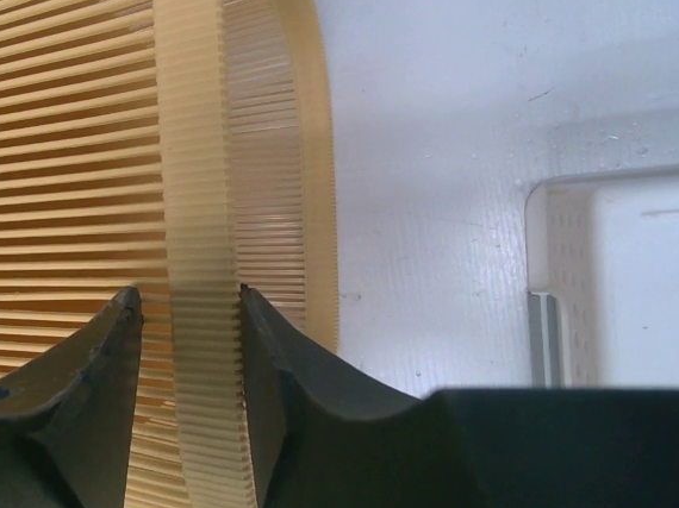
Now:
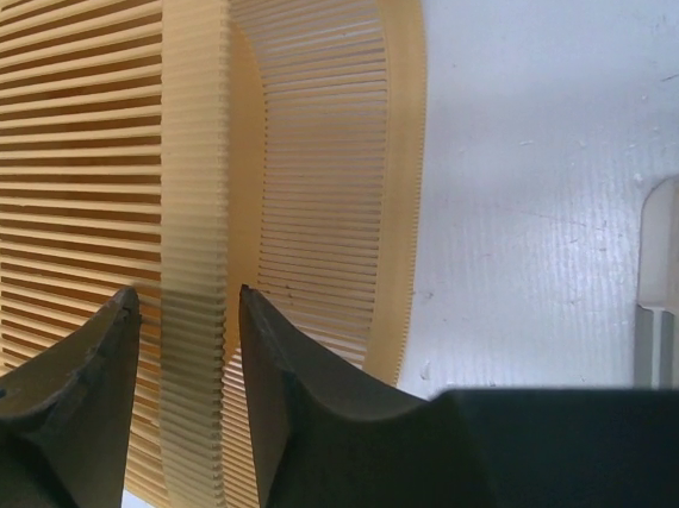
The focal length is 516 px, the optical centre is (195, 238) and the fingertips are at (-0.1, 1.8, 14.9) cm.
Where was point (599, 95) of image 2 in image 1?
[482, 113]
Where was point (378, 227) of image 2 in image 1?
[301, 237]
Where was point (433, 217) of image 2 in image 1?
[352, 226]
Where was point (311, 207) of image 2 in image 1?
[246, 221]
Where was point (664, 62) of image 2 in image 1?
[529, 85]
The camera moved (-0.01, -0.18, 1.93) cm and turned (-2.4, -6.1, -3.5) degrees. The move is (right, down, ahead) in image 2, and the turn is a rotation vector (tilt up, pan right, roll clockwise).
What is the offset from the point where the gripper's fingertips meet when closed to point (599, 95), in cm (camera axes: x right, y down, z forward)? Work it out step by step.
Match in image 1: (482, 113)
Lens distortion: small
Corrected for the turn = (482, 113) rotated by (2.4, 6.1, 3.5) degrees = (571, 101)
Disparity in x = 571 - 599 = -28 px
Pixels from centre = 571 - 195 = 376 px
Depth = (focal length * move right - pixels from centre * move ahead) / disparity = (516 * (-0.01) - 376 * 1.93) / (-28) = (-5.16 - 725.68) / (-28) = -730.84 / (-28) = 26.1 cm
Right of the camera ~ 20.8 cm
Down from the camera ~ -7.4 cm
From the fingertips = (right, down, depth) - fingertips = (20.8, -7.4, 26.1) - (-0.1, 1.8, 14.9) = (20.9, -9.2, 11.2) cm
Between the fingers? no
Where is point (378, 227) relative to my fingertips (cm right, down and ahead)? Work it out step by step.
Match in image 1: (301, 237)
Lens distortion: too large to triangulate
Estimated depth ~ 31.2 cm
Right of the camera = (x - centre x) * depth / focal length = (378 - 195) * 31.2 / 516 = 11.1 cm
Down from the camera = (y - centre y) * depth / focal length = (227 - 238) * 31.2 / 516 = -0.7 cm
From the fingertips = (right, down, depth) - fingertips = (11.1, -0.7, 31.2) - (-0.1, 1.8, 14.9) = (11.2, -2.5, 16.3) cm
Between the fingers? no
